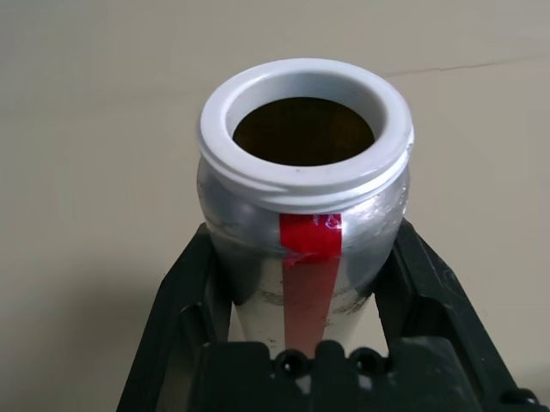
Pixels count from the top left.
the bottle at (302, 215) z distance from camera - 6.8 cm
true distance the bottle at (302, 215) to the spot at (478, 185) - 24.0 cm
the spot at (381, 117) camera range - 7.7 cm
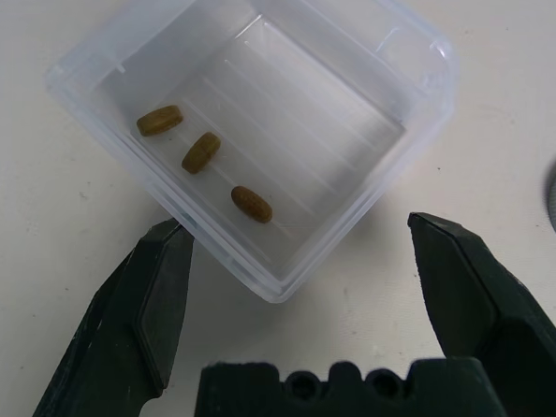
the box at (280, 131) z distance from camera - 16.0 cm
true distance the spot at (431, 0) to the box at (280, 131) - 9.9 cm
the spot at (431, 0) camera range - 17.6 cm
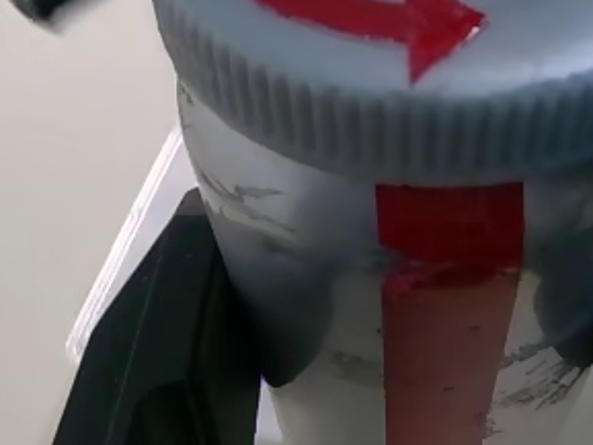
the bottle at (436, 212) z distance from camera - 6.8 cm
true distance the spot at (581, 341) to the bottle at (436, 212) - 3.5 cm
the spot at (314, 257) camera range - 7.7 cm
